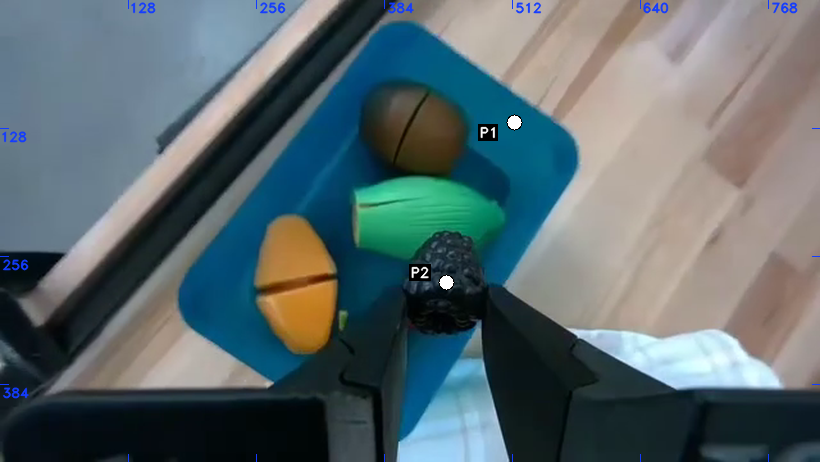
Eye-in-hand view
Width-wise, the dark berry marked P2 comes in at 0.8 inches.
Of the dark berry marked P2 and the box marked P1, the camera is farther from the box.
